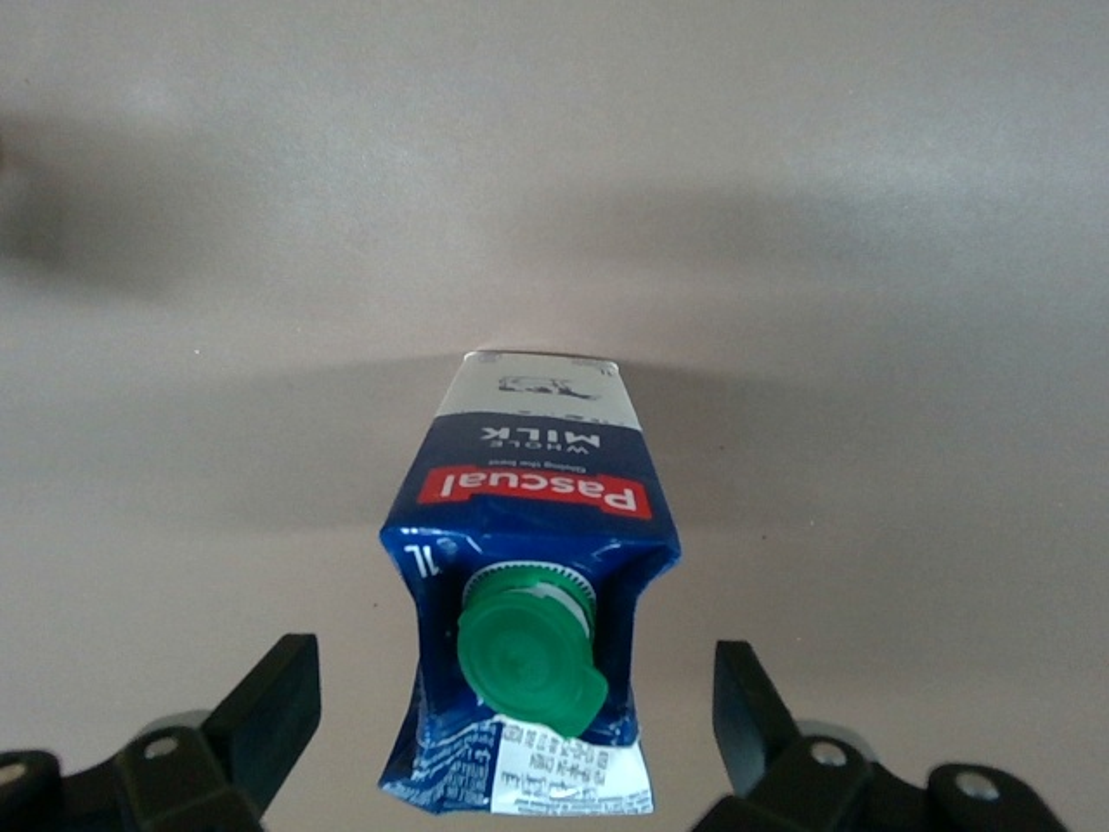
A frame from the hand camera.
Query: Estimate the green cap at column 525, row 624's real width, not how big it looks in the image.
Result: Looks like 2.9 centimeters.
